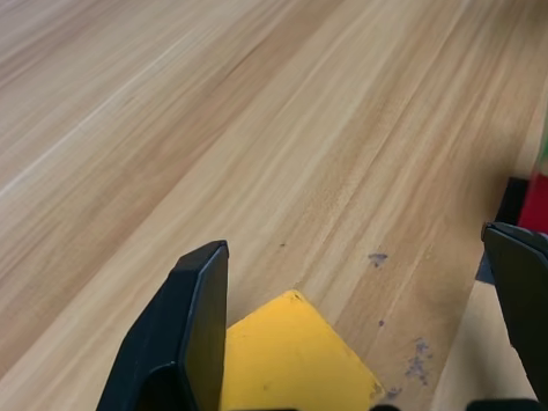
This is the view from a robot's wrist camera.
Point (37, 8) closer than point (69, 224)? Return JSON. Answer: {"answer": false}
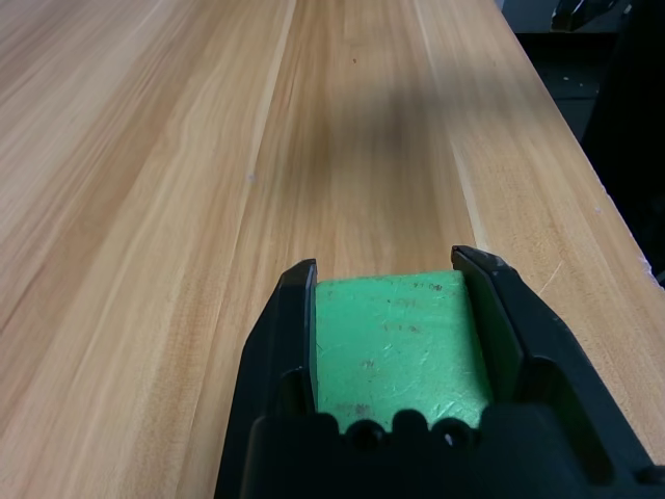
Point (150, 256) closer than the green block seen at (400, 347)? Return JSON. Answer: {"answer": false}
